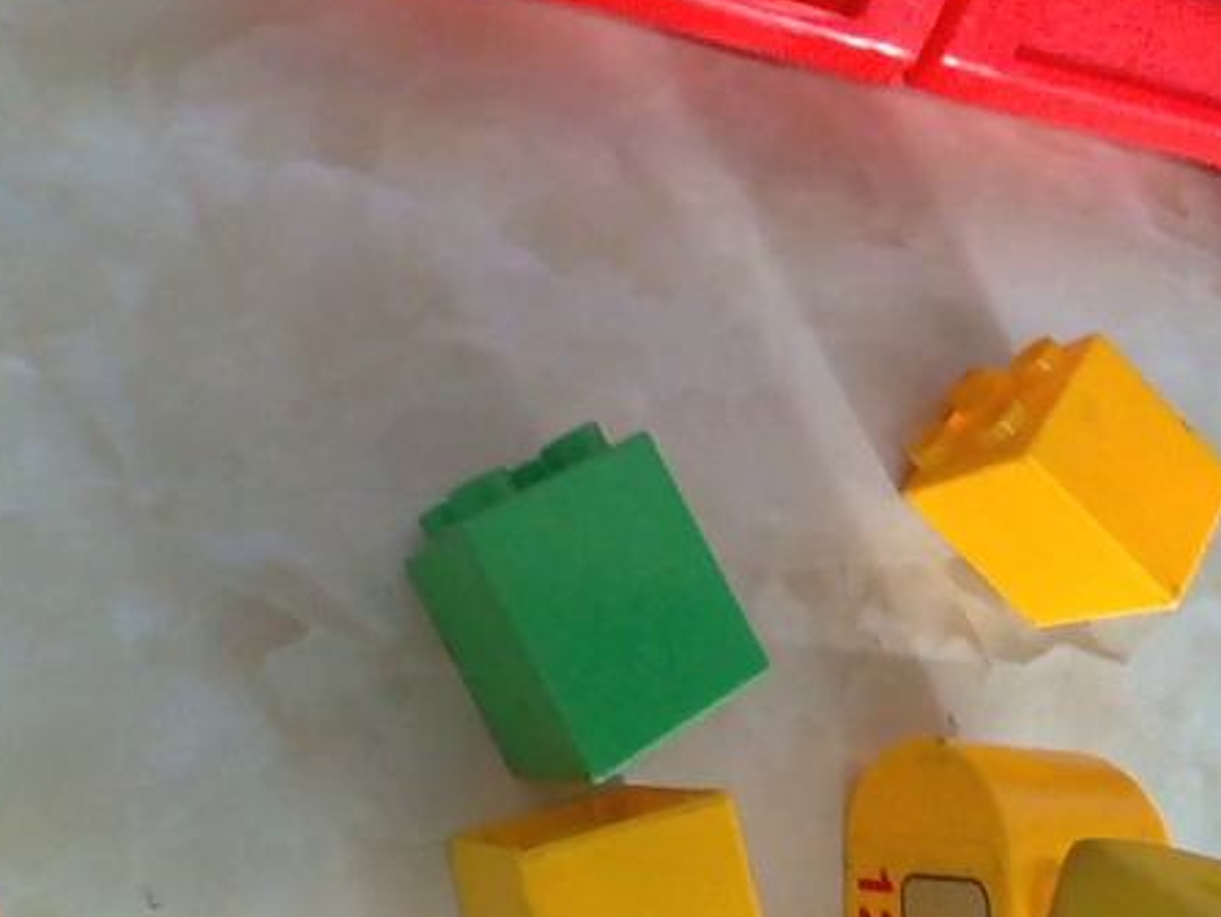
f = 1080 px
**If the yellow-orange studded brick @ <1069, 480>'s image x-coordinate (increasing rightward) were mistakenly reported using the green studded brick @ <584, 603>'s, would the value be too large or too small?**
too small

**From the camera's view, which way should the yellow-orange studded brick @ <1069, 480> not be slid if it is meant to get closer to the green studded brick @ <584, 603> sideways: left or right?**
right

